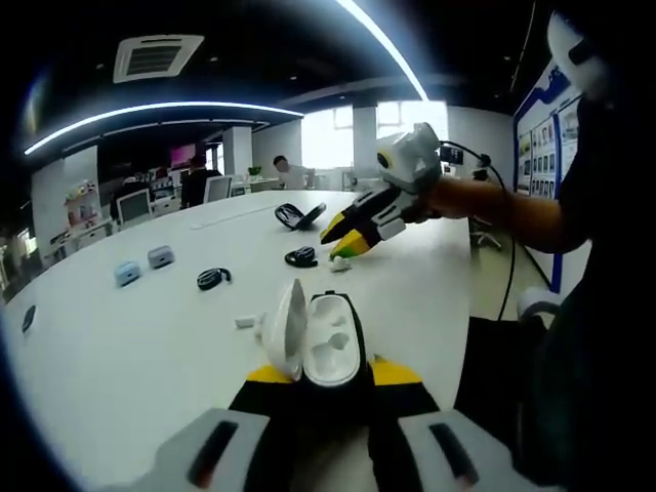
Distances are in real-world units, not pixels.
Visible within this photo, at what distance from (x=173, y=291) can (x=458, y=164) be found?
4.609 m

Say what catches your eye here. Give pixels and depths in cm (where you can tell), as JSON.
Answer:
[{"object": "open white case", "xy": [311, 336], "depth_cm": 9.3}, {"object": "table", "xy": [133, 349]}, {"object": "earbud", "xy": [338, 264], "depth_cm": 24.7}]

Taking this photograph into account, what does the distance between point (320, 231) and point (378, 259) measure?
0.158 m

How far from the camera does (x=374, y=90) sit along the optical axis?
136.70 inches

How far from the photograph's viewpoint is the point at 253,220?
49.8 cm

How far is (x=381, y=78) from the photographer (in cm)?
291.5

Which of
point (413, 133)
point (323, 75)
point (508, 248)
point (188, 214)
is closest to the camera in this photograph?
point (413, 133)

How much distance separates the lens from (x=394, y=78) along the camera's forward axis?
2.839 m

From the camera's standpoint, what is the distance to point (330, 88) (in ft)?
11.424

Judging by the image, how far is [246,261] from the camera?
0.903 feet

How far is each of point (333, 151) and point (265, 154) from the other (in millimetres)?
2335

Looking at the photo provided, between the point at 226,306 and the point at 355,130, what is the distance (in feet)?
17.232

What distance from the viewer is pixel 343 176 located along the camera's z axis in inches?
182.11

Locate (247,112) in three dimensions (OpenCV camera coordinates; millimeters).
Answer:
(-2140, -3673, 4198)

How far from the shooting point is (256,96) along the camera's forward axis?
3.415 metres

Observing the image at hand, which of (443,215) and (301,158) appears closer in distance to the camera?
(443,215)

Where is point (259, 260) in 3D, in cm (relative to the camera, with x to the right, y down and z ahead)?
(-9.7, 0.3, 27.7)

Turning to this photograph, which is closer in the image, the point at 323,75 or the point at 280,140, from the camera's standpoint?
the point at 323,75
